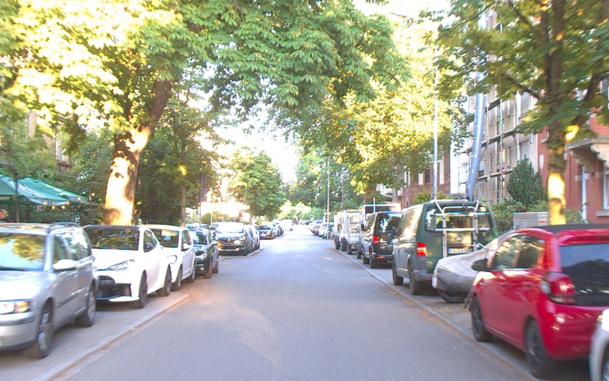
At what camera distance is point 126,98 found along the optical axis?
1985cm

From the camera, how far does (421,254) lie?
1608cm

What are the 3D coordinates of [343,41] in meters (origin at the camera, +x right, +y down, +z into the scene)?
(0.98, -3.58, 19.19)

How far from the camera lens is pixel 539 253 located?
7.72 m

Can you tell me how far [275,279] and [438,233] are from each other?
6.33 meters

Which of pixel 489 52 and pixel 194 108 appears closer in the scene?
pixel 489 52

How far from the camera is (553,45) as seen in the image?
12421 mm

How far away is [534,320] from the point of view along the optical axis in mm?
7702

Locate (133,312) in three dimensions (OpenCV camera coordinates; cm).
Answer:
(-293, 200, 1308)

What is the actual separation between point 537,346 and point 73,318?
5.88 meters

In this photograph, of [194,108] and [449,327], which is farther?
[194,108]

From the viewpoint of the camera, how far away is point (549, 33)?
14.2 m

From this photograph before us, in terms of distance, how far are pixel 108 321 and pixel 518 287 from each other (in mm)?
6637

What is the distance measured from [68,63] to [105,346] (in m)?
6.41

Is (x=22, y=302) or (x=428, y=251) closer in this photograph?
(x=22, y=302)

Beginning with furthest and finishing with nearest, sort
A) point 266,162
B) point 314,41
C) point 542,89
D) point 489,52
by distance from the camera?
point 266,162 → point 314,41 → point 489,52 → point 542,89

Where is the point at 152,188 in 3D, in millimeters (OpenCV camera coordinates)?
(-7244, -101, 36507)

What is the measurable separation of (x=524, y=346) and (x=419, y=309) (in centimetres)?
560

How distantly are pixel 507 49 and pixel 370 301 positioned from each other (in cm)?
544

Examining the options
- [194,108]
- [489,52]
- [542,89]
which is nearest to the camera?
[542,89]

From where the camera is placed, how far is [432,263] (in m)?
15.9

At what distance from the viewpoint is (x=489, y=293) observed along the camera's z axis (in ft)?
30.0

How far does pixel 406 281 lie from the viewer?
20.1 metres
